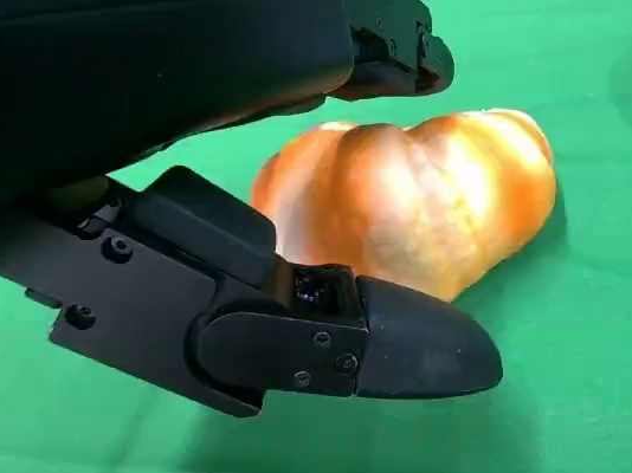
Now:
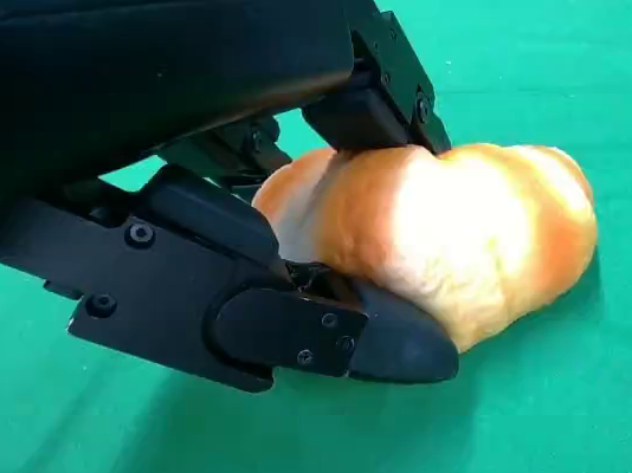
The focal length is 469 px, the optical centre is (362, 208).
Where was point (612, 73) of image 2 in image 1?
[564, 38]
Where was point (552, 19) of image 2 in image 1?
out of view
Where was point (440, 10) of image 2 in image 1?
hidden
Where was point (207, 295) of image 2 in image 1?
moved
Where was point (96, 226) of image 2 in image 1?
on the gripper
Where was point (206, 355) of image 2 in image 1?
on the gripper
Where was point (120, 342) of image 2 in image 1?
on the gripper
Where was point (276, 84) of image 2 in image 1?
on the gripper
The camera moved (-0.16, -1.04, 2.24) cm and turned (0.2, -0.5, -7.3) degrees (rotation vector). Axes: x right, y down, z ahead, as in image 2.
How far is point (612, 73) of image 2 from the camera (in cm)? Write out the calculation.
In image 1: (564, 38)
Lens distortion: small
Without the rotation = (564, 38) rotated by (-0.2, 0.5, 7.3) degrees = (589, 67)
Shift in x = 589 − 612 = -23 px
Pixels from centre = 589 − 362 = 227 px
Depth = (focal length × move right − pixels from centre × move ahead) ÷ shift = (469 × (-0.16) − 227 × 2.24) ÷ (-23) = (-75.04 − 508.48) ÷ (-23) = -583.52 ÷ (-23) = 25.4 cm
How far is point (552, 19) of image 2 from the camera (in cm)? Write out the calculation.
In image 1: out of view, so can't triangulate
Depth ≈ 31.3 cm
